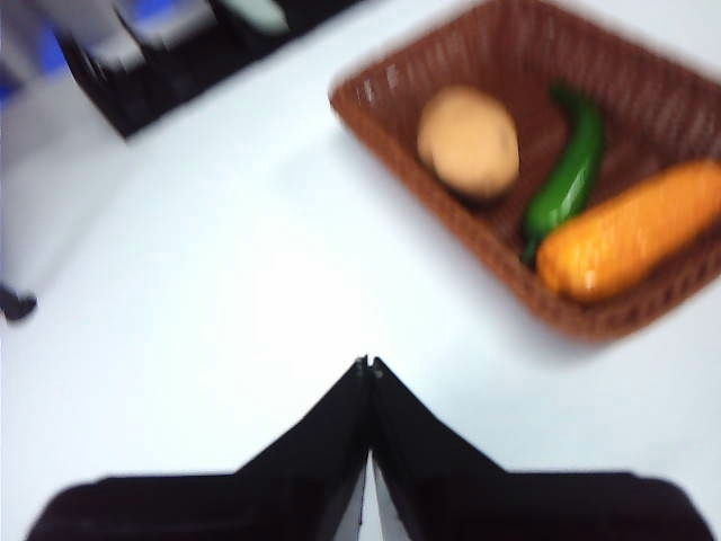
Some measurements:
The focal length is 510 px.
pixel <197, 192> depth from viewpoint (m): 0.471
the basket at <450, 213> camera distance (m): 0.310
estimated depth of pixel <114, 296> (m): 0.427
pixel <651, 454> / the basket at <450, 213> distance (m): 0.171
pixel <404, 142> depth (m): 0.422
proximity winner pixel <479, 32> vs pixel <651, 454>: pixel <651, 454>
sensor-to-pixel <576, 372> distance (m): 0.303
